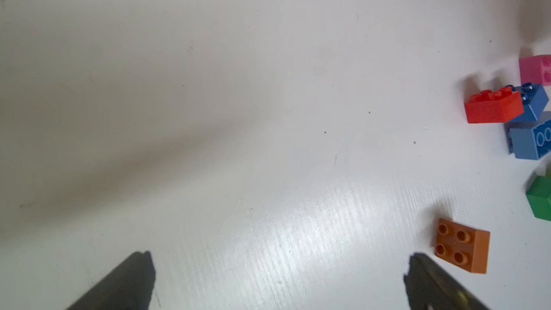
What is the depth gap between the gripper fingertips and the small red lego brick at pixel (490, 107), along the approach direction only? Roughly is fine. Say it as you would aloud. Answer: fifteen centimetres
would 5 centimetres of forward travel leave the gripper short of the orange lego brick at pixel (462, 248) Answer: yes
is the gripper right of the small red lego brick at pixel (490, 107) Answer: no
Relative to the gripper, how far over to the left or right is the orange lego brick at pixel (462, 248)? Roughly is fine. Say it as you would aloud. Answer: right fifteen centimetres
